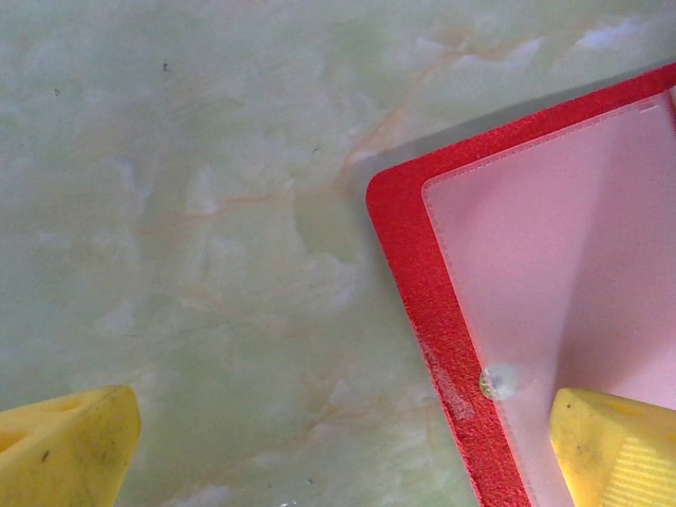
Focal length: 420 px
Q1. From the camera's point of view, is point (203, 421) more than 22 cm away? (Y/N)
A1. N

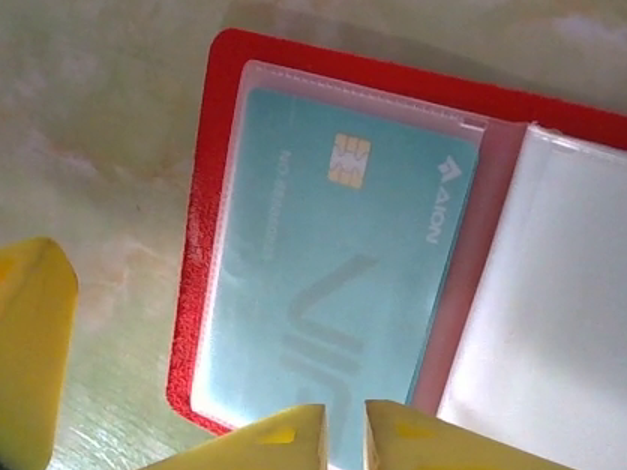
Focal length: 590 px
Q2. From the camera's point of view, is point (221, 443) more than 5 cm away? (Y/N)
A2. Y

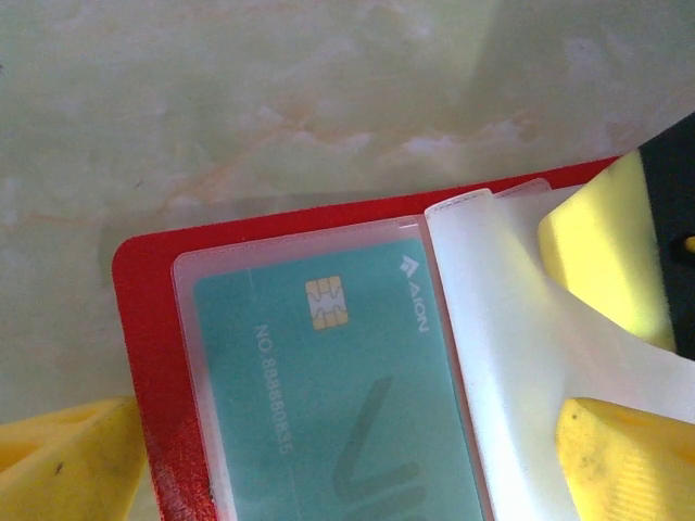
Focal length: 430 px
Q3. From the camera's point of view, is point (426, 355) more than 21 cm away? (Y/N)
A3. N

